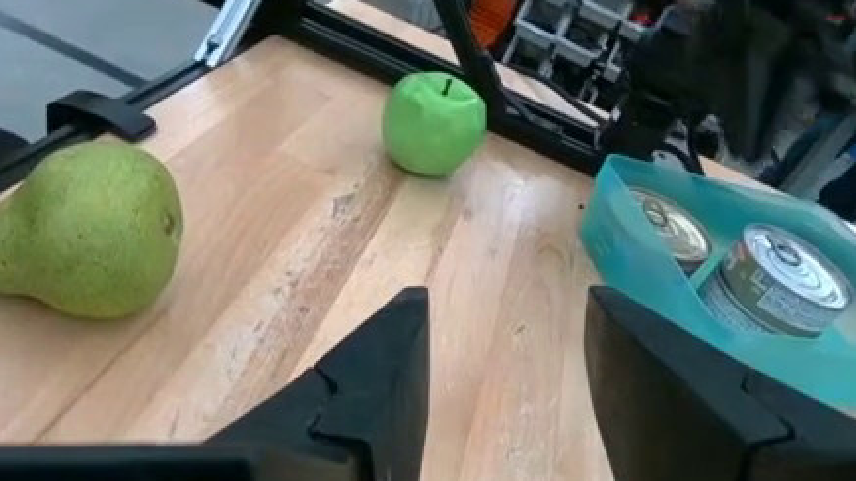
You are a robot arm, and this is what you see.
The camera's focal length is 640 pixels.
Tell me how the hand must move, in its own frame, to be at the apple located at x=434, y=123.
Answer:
1.7 cm to the left, 5.2 cm down and 36.4 cm forward.
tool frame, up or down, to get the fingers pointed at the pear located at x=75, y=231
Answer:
Down.
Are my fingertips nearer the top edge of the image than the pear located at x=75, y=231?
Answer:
No.
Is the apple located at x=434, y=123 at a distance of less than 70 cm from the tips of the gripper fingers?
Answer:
Yes.
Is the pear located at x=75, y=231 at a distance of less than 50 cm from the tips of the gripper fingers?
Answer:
Yes.
